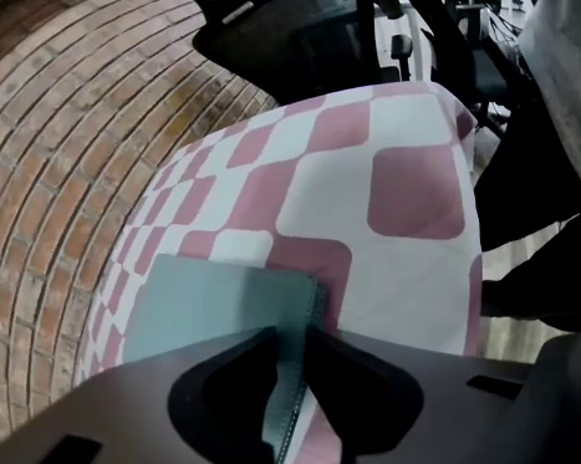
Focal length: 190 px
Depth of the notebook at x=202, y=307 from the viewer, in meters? I'd estimate 0.138 meters.
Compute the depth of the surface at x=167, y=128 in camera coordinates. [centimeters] Roughly 44.7 centimeters.
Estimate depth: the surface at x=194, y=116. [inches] Its depth is about 20.3 inches.
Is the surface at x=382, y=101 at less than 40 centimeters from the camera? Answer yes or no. Yes.
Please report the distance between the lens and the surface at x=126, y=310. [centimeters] Somewhere near 21.6 centimeters.
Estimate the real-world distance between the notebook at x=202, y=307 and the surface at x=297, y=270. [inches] 3.3 inches
